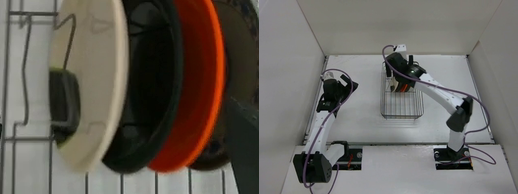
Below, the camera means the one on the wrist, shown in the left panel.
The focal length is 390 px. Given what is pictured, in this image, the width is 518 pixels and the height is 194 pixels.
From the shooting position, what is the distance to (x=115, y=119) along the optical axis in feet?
0.753

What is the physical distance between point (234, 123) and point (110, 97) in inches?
4.08

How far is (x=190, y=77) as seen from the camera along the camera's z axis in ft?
0.827

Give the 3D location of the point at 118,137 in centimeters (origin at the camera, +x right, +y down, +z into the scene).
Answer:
(-0.8, 2.9, 28.1)

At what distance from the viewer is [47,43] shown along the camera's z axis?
359mm

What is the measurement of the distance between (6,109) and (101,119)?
0.146 metres

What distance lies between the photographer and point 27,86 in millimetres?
355

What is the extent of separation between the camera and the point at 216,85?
0.229 m

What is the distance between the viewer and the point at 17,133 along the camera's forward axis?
1.156ft

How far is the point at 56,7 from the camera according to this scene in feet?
1.182

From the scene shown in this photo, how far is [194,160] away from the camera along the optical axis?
0.925 feet

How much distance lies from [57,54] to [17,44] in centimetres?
6.2

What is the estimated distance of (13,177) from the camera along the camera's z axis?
0.351m

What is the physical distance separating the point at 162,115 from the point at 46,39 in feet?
0.528

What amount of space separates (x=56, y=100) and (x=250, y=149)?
21.2cm

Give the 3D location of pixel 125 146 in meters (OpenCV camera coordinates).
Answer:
(-0.003, 0.034, 0.277)

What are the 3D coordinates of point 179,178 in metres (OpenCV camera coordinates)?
(0.047, 0.075, 0.369)

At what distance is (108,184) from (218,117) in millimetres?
140
